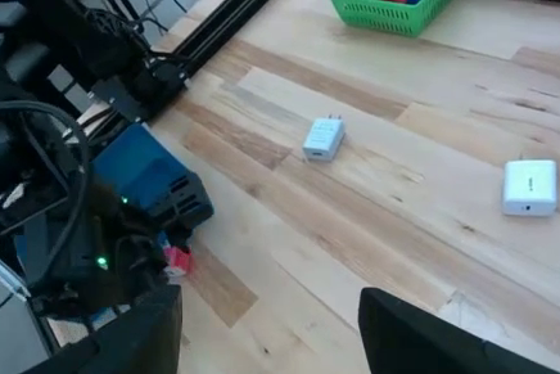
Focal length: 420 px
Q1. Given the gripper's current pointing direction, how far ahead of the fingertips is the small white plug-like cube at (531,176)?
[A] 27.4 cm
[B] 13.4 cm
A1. [A] 27.4 cm

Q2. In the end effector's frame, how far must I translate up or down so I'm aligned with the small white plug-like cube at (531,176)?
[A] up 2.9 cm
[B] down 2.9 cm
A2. [B] down 2.9 cm

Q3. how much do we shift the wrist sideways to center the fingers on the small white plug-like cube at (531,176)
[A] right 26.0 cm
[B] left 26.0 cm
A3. [A] right 26.0 cm

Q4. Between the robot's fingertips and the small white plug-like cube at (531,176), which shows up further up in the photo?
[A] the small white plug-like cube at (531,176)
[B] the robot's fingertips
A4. [A] the small white plug-like cube at (531,176)

